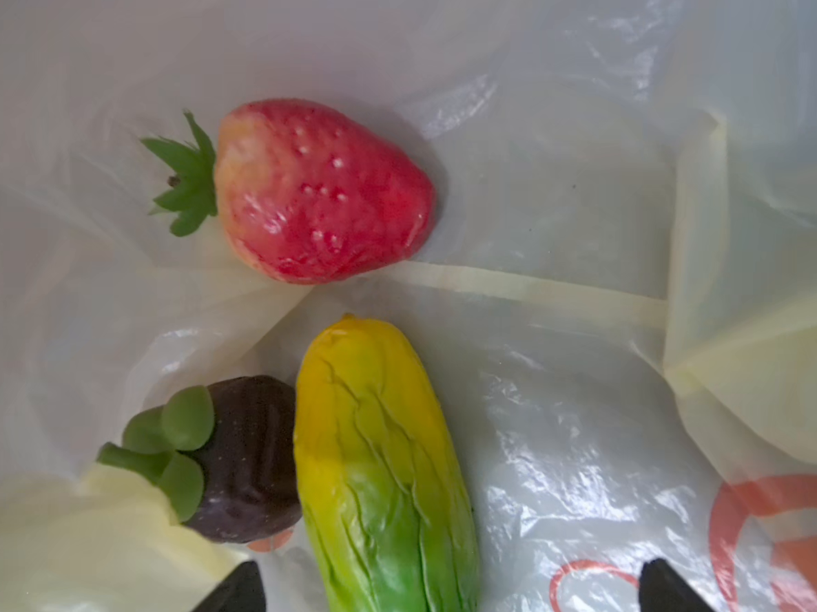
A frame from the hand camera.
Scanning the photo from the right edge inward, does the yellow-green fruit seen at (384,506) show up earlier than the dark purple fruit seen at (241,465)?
yes
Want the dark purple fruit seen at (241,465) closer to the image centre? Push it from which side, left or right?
left
